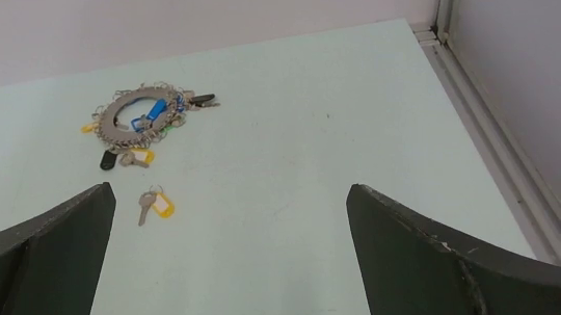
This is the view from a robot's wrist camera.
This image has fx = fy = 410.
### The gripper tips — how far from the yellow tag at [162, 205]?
41.8 cm

